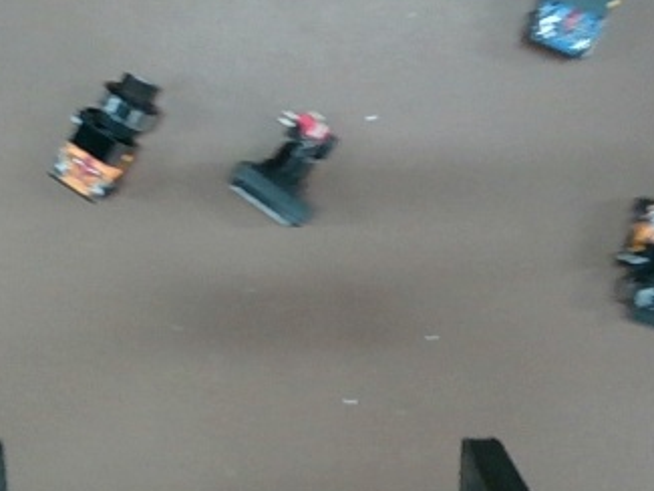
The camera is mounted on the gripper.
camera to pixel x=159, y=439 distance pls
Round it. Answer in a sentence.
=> I'd say 0.52 meters.
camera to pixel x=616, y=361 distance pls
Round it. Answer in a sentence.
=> I'd say 0.51 meters.
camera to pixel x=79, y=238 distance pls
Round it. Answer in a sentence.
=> I'd say 0.49 meters.
